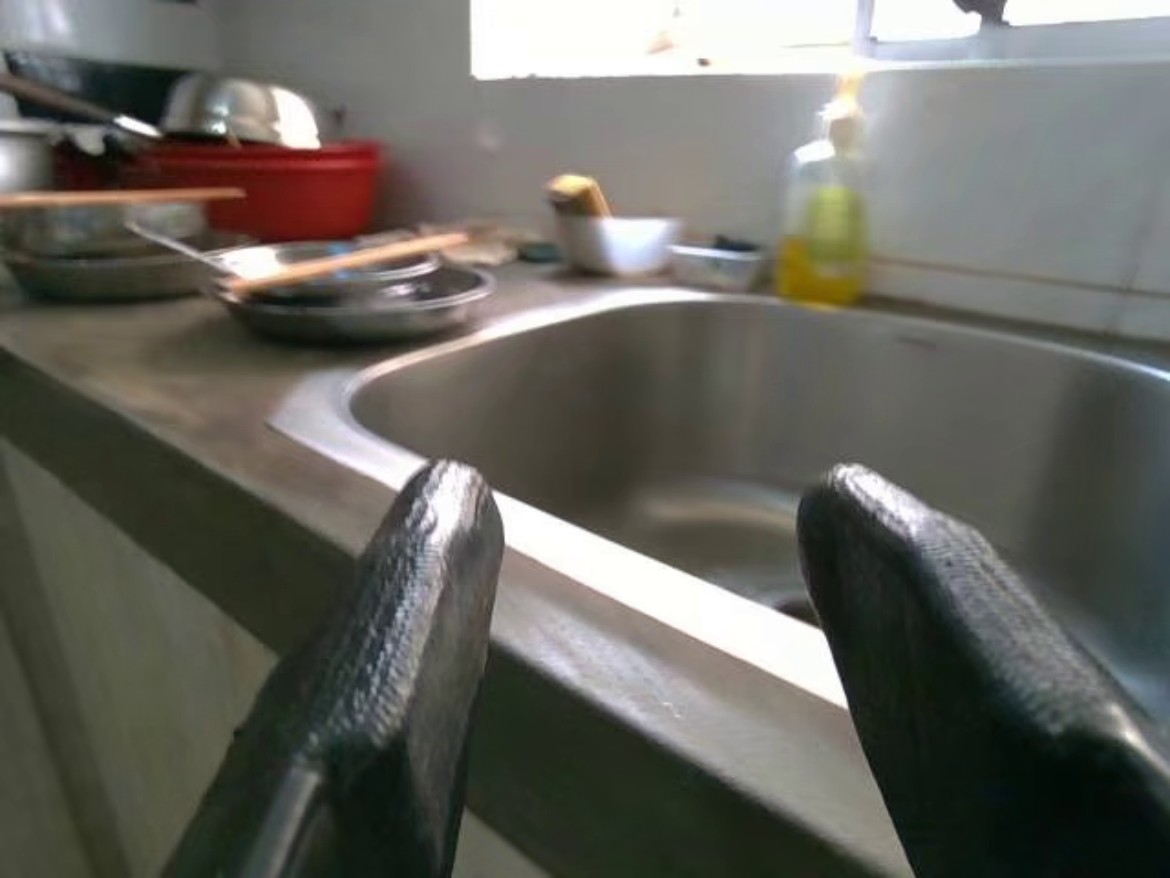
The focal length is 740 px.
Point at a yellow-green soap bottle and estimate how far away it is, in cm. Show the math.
Location: (818, 227)
Edges: (818, 302), (839, 78)
Size in pixels = √((839 - 818)² + (302 - 78)²) = 225 px
True size ≈ 19.8 cm
Depth = focal length × true size / size in pixels = 740 × 19.8 / 225 = 65.1 cm
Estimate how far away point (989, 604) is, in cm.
6.5
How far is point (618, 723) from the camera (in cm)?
17.2
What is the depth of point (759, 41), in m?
0.892
